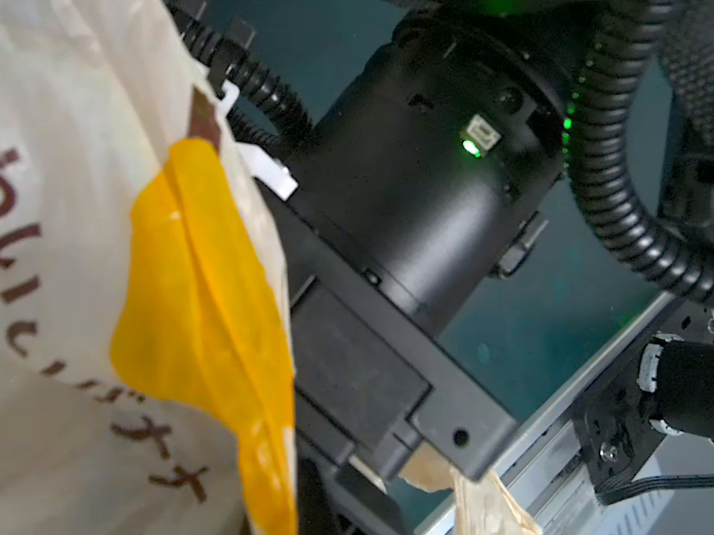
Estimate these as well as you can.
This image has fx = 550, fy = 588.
(1) Does the surface at (406,315) lie farther from the camera than the surface at (422,39)? Write 1 for yes and 0 for no.
Solution: 0
(2) quick q: the surface at (379,176) under 6 cm from the cam? Write 1 for yes and 0 for no.
Solution: 0
(3) Depth to the surface at (389,273), please.
Solution: 12.5 cm.
(4) How distant is the surface at (352,389) from the surface at (379,176)?
Solution: Somewhere around 4.5 cm.
(5) Checking: how far is the surface at (359,179) from my camera right now?
Solution: About 12.7 cm from the camera.
(6) How far apart are the surface at (406,315) and the surface at (389,273) in real space, point to point?
Solution: Straight line: 1.3 cm.
(7) please estimate depth for the surface at (510,212)
Solution: 13.6 cm or so.
(8) From this vantage point, how far off is the surface at (352,389)?
Solution: Around 11.2 cm.
